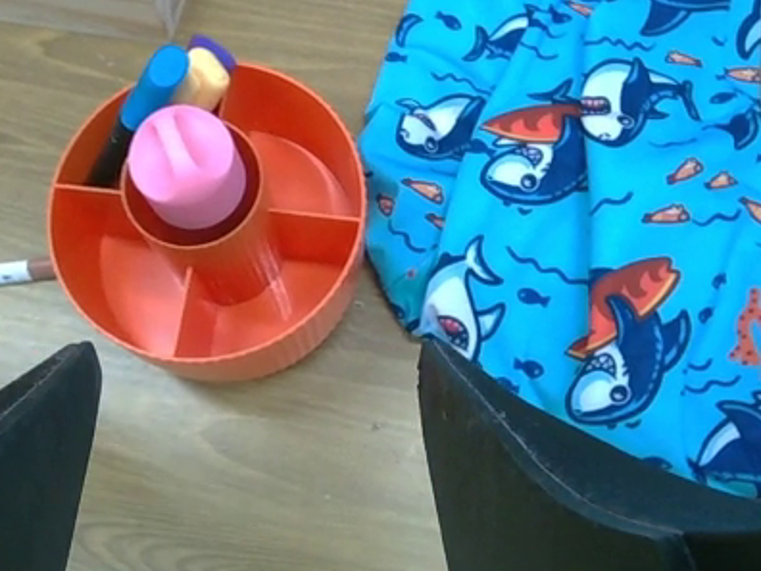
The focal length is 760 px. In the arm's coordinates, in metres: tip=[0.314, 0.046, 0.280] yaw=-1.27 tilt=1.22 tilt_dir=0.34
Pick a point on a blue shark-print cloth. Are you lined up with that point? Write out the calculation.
Blue shark-print cloth: at (662, 258)
Spot straight below the gripper: (325, 467)
Offset right in the image ≈ 0.170 m
Offset up in the image ≈ 0.091 m
Image right, in the arm's axes = (cos(yaw), sin(yaw)) = (cos(-1.27), sin(-1.27)) = (0.296, -0.955)
Image up, in the arm's axes = (-sin(yaw), cos(yaw)) = (0.955, 0.296)
Move = offset right × image right + offset up × image up = 0.170 × (0.296, -0.955) + 0.091 × (0.955, 0.296) = (0.137, -0.135) m
New position = tip + move = (0.314, 0.046) + (0.137, -0.135) = (0.451, -0.089) m
Distance to move = √(0.137² + (-0.135)²) = 0.192 m
Lined up (within 0.02 m)? 0.192 ≥ 0.02, so no
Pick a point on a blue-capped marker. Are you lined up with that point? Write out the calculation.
Blue-capped marker: at (168, 66)
Spot straight below the gripper: (325, 467)
Offset right in the image ≈ -0.051 m
Offset up in the image ≈ 0.148 m
Image right, in the arm's axes = (cos(yaw), sin(yaw)) = (cos(-1.27), sin(-1.27)) = (0.296, -0.955)
Image up, in the arm's axes = (-sin(yaw), cos(yaw)) = (0.955, 0.296)
Move = offset right × image right + offset up × image up = -0.051 × (0.296, -0.955) + 0.148 × (0.955, 0.296) = (0.126, 0.093) m
New position = tip + move = (0.314, 0.046) + (0.126, 0.093) = (0.440, 0.139) m
Distance to move = √(0.126² + 0.093²) = 0.157 m
Lined up (within 0.02 m)? 0.157 ≥ 0.02, so no
